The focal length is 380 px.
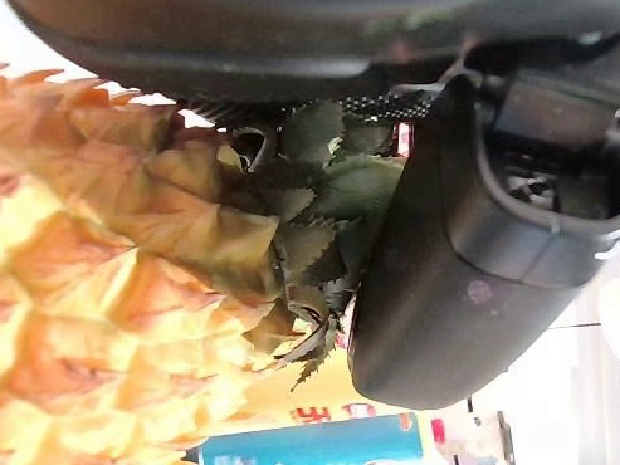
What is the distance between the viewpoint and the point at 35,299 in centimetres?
7.2

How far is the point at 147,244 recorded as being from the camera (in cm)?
7.8

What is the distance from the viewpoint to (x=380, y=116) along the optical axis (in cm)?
7.5

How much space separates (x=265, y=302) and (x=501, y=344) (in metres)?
0.047

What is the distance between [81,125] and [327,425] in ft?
0.981

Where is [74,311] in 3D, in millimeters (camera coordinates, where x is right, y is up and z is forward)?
(-43, -15, 74)

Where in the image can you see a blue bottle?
(315, 451)

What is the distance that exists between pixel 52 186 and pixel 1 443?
0.152 ft

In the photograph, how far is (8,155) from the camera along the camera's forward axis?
75 mm

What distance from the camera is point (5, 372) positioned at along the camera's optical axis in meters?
0.070

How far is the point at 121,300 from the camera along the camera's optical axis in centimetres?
7.7

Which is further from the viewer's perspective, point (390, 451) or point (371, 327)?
point (390, 451)

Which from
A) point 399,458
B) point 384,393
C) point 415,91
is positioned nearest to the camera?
point 415,91

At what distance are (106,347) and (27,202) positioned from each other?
3.0 cm

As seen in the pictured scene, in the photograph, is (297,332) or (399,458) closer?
(297,332)

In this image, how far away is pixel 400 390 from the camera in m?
0.080

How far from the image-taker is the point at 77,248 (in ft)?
0.241

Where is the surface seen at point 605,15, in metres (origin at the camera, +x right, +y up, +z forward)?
(0.036, 0.027, 0.044)
